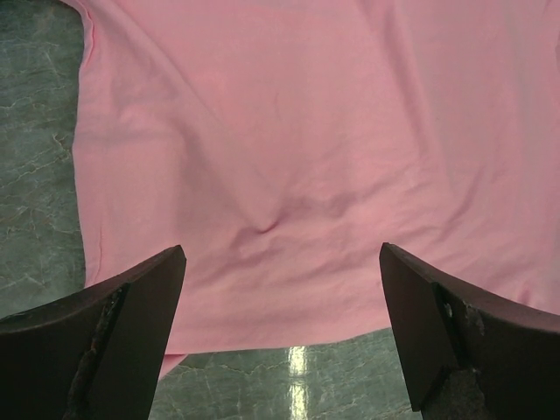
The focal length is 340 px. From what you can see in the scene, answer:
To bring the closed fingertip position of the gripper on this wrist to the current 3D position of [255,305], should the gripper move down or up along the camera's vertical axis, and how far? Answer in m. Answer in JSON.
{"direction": "down", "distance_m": 0.063}

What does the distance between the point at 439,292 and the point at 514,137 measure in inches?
15.01

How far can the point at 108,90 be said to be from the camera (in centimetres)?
27.8

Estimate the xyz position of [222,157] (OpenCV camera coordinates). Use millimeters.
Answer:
(-55, -48, 301)

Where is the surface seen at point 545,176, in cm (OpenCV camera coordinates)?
(30.4, -4.1, 39.5)

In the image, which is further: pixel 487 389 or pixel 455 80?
pixel 455 80

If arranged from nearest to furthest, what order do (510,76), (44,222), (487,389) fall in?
(487,389), (44,222), (510,76)

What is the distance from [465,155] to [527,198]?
0.095 metres

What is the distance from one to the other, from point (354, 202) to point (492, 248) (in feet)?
0.555

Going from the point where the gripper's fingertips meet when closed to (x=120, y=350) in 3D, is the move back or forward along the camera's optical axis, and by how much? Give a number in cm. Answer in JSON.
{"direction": "back", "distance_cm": 5.6}

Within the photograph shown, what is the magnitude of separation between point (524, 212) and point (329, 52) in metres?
0.280

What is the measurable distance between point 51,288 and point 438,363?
0.281 metres

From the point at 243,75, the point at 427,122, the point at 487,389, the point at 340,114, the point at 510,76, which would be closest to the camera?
the point at 487,389

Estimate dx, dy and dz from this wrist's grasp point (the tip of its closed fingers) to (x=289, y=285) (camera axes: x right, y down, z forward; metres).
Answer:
(0.005, 0.048, 0.156)

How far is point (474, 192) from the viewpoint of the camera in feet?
1.201

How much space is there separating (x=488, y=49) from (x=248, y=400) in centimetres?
44.4

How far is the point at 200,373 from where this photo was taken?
28.9 centimetres

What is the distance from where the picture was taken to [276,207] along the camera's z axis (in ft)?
1.016

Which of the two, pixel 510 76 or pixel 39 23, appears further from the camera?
pixel 510 76

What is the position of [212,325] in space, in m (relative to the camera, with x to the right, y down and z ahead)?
(-0.061, 0.096, 0.285)

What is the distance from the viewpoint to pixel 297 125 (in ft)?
1.049

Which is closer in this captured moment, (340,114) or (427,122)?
(340,114)

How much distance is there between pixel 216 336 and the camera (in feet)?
0.938

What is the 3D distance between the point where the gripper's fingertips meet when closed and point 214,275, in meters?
0.156

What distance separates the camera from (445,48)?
0.367 m

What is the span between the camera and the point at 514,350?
0.204 ft

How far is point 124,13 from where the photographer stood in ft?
0.932
